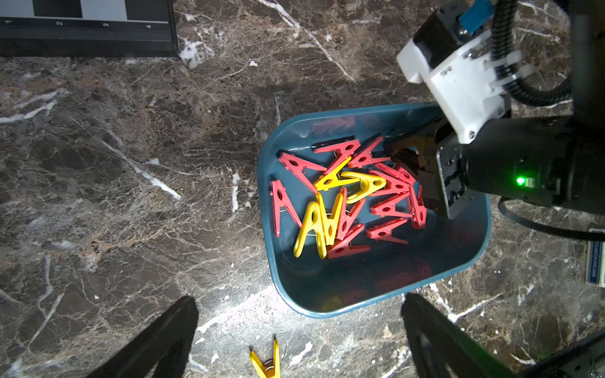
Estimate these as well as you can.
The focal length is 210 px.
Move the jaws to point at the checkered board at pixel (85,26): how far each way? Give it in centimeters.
17.5 cm to the left and 11.8 cm up, then it's aligned.
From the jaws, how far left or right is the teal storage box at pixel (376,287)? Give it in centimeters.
Should be 7.5 cm to the right.
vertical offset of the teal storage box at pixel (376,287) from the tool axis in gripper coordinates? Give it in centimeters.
The gripper's vertical error to the teal storage box at pixel (376,287), expressed in its own frame, is 8.6 cm down.
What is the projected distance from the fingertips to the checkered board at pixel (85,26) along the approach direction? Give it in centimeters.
The checkered board at pixel (85,26): 14.9 cm.
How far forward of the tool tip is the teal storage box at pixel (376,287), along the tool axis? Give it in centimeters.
7.6 cm more.
